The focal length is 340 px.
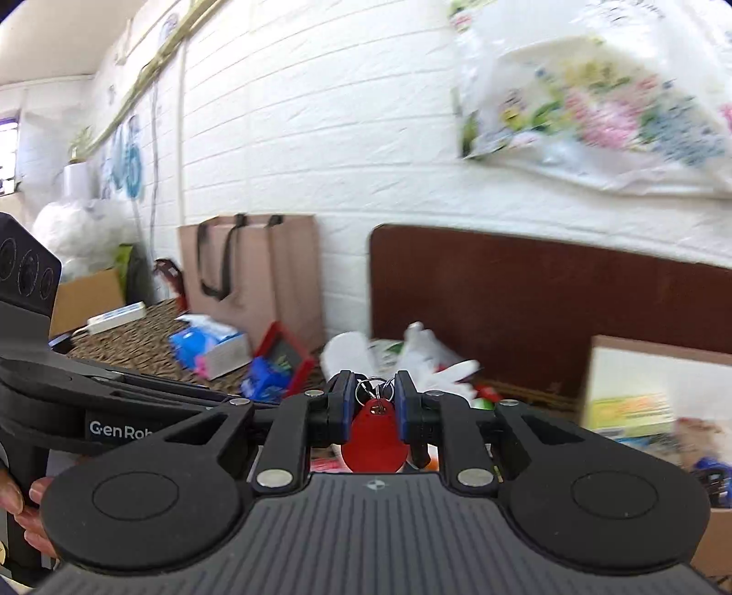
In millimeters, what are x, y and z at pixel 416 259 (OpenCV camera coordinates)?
(60, -56, 518)

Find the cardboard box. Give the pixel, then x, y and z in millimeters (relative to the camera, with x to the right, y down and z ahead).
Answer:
(659, 394), at (390, 135, 337)

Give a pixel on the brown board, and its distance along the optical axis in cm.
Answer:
(526, 293), 43.6 cm

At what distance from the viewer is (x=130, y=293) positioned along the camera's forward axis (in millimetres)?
1021

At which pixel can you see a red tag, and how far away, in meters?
(374, 440), 0.131 meters

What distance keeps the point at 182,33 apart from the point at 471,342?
3.699 ft

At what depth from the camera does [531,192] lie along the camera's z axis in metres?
0.417

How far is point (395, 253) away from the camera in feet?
1.762

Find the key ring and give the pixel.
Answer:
(375, 390)

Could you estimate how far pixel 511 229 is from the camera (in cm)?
44.5

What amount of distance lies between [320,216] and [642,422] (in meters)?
0.613

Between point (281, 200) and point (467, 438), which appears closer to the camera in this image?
point (467, 438)

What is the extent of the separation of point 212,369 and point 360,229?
35.7 cm

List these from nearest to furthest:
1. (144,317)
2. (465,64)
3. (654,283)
(654,283), (465,64), (144,317)

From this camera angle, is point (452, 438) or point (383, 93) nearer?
point (452, 438)

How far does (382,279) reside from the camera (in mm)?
564

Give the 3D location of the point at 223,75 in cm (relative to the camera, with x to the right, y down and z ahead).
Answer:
(-37.8, -54.3, 65.2)

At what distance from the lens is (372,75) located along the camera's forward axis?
47.9cm

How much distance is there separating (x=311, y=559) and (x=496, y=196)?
47.9 centimetres

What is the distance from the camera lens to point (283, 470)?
5.7cm

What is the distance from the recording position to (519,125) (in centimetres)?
37.0
